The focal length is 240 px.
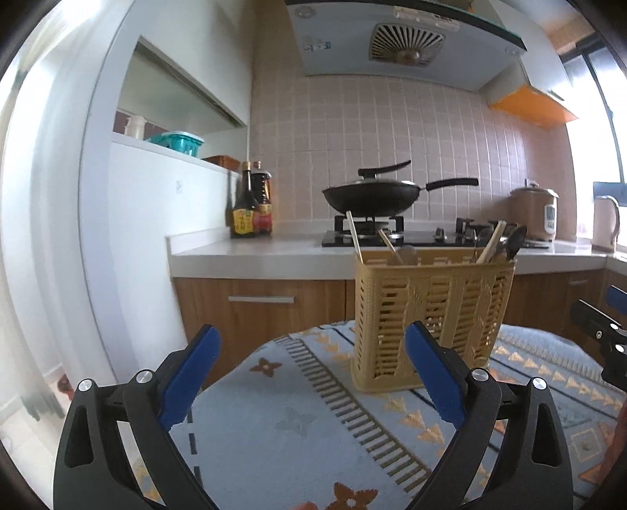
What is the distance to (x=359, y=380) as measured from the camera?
23.9 centimetres

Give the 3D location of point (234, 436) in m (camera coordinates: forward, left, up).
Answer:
(0.174, 0.075, -0.166)

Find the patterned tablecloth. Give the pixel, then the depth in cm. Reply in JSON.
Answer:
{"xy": [282, 424], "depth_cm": 19.5}

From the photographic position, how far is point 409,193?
24.92 inches

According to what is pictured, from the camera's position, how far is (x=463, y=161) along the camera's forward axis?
36.12 inches

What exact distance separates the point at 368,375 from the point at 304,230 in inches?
33.28

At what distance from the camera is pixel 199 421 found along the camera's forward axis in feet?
0.608

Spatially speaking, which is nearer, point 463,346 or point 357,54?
point 463,346

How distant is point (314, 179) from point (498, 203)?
3.073 ft

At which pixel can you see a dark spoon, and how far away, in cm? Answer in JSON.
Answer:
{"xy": [515, 241], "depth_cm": 18.5}

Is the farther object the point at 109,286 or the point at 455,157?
the point at 455,157

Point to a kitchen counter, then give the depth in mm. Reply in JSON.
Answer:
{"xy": [267, 251], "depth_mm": 504}

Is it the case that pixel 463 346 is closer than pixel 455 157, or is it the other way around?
pixel 463 346

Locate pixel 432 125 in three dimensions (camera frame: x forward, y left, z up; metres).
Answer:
(0.901, -0.559, 0.632)

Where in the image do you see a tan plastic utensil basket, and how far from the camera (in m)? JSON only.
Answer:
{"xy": [429, 318], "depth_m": 0.209}

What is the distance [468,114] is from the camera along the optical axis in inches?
33.86

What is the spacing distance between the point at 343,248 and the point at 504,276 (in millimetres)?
351

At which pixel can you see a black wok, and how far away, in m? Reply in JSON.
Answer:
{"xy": [372, 192], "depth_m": 0.620}

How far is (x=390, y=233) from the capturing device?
705mm

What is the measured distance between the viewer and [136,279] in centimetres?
37.8

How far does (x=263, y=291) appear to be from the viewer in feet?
1.602

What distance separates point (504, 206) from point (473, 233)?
70.5cm
